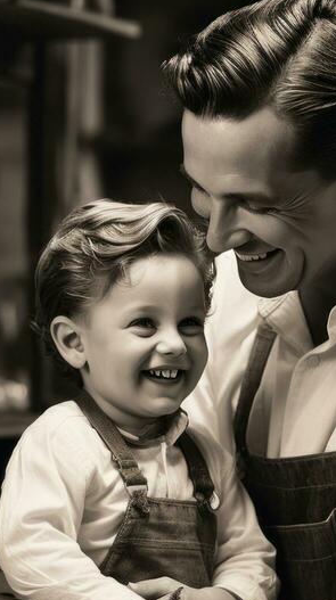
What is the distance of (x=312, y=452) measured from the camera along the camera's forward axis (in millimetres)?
1946

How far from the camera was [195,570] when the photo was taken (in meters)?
1.82

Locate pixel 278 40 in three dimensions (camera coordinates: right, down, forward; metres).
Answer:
(0.13, -0.30, 1.81)

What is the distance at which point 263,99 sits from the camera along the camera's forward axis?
178cm

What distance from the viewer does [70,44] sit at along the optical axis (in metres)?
4.63

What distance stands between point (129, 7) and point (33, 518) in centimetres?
366

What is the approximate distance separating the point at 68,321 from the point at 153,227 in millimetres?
159

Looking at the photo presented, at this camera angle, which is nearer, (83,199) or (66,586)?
(66,586)

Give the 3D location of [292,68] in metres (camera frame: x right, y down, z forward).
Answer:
(0.14, -0.27, 1.79)

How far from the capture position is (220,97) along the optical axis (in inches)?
70.3

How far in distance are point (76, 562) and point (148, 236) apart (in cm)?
40

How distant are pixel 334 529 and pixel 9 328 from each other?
1.62 m

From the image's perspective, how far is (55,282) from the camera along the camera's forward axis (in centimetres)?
186

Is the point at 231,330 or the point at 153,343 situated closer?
the point at 153,343

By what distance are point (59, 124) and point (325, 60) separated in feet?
8.71

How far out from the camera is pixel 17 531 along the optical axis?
1.67 metres

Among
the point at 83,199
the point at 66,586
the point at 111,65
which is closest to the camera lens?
the point at 66,586

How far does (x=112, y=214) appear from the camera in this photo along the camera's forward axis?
1827mm

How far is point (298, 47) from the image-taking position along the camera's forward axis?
1809mm

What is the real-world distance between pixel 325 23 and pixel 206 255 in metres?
0.31

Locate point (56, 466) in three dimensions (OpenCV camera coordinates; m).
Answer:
(-0.13, 0.19, 1.73)

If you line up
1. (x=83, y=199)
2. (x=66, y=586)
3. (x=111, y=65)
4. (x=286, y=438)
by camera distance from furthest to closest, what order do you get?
(x=111, y=65)
(x=83, y=199)
(x=286, y=438)
(x=66, y=586)

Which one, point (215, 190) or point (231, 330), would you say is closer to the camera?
point (215, 190)
